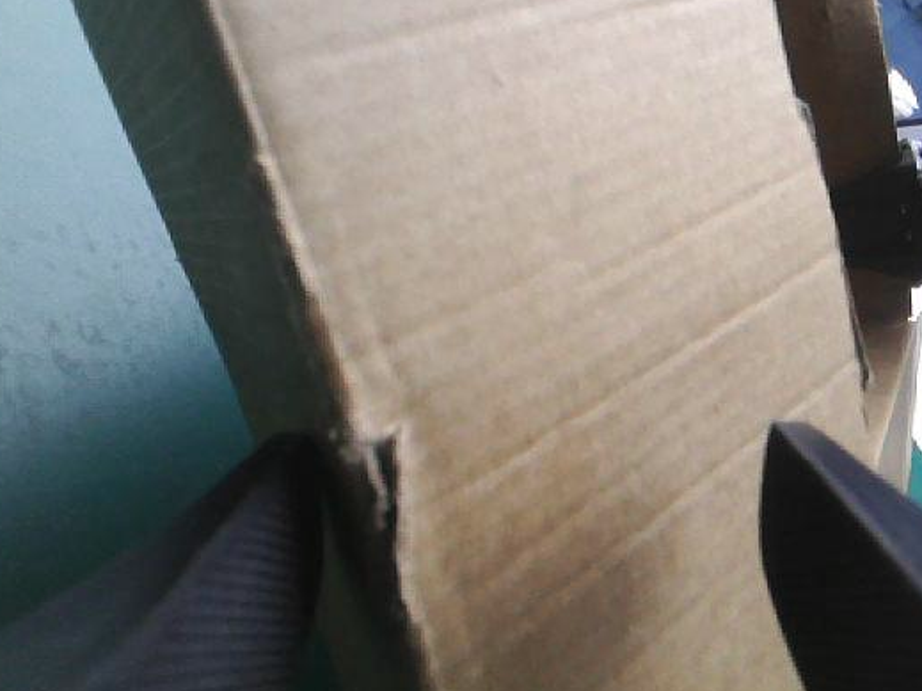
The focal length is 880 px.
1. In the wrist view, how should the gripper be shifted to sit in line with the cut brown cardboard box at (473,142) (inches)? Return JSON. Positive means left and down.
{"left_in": 0.4, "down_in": -1.8}
